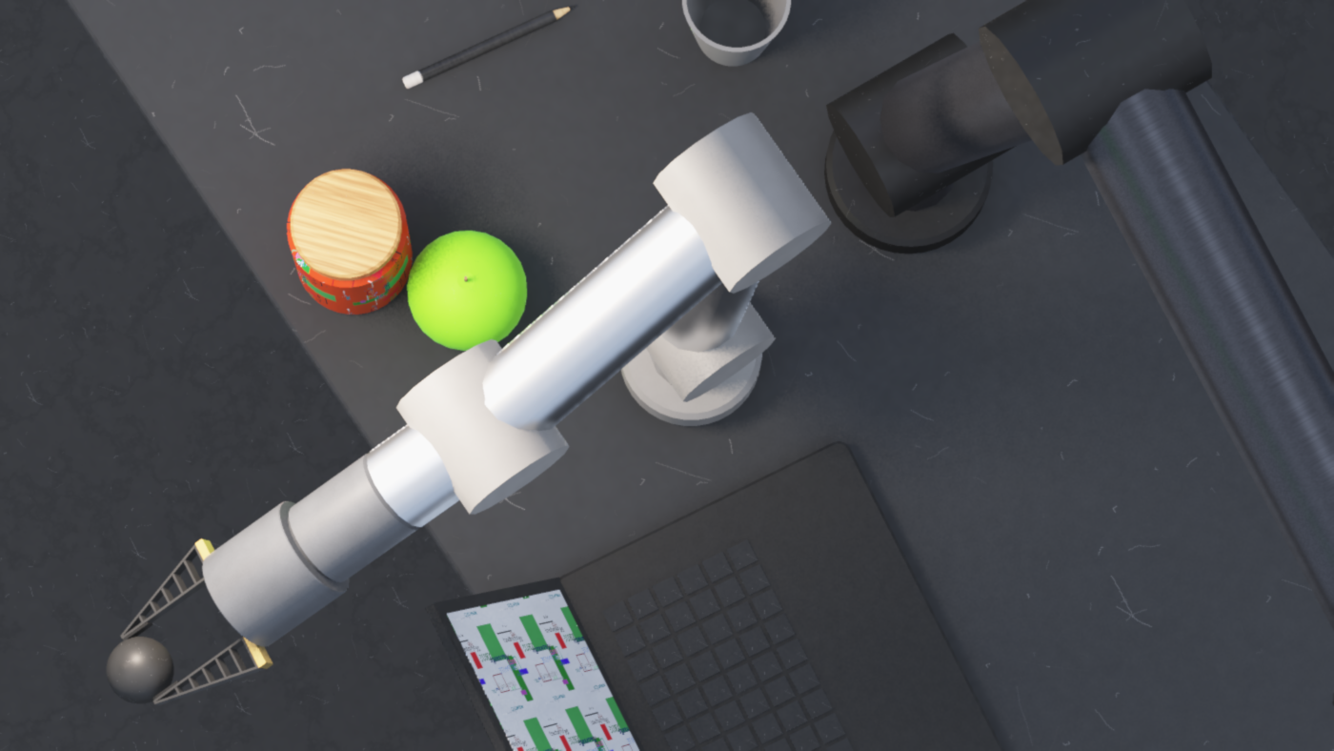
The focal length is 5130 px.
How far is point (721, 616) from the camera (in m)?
3.509
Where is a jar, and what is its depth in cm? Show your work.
Pixel: (350, 241)
Opposite edges: (291, 252), (407, 231)
Size in pixels = √((407 − 291)² + (252 − 231)²) = 118 px
Actual size ≈ 7.9 cm
Depth = focal length × actual size ÷ size in pixels = 5130 × 7.9 ÷ 118 = 343.4 cm
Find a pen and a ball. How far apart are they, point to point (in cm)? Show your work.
Pen: pixel (484, 47), depth ≈ 357.6 cm
Ball: pixel (139, 669), depth ≈ 324.1 cm
Offset across the image ≈ 46.3 cm
Depth offset = 357.6 − 324.1 = 33.5 cm
Total distance = √(offset across the image² + depth offset²) = √(46.3² + 33.5²) = 57.1 cm
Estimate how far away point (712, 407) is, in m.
3.510
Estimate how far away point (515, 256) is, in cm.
351.4
